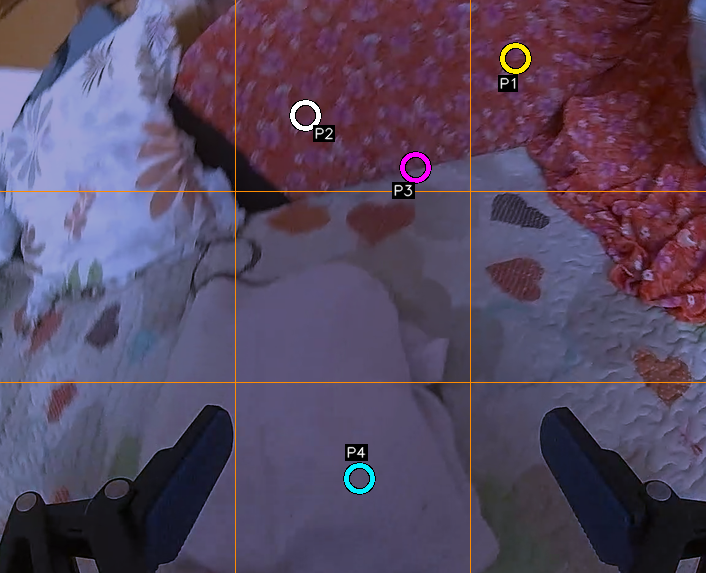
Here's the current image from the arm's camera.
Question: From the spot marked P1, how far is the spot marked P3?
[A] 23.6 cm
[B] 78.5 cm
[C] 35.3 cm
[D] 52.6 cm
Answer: [A] 23.6 cm

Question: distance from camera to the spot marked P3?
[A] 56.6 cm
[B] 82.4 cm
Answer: [A] 56.6 cm

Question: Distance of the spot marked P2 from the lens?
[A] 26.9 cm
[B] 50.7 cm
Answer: [B] 50.7 cm

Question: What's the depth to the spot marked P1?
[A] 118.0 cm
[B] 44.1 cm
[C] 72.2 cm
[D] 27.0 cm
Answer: [B] 44.1 cm

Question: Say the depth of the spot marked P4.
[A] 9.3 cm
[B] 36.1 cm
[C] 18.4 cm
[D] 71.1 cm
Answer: [C] 18.4 cm

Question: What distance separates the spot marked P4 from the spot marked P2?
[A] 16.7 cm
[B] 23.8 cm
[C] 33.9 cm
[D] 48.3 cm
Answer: [D] 48.3 cm

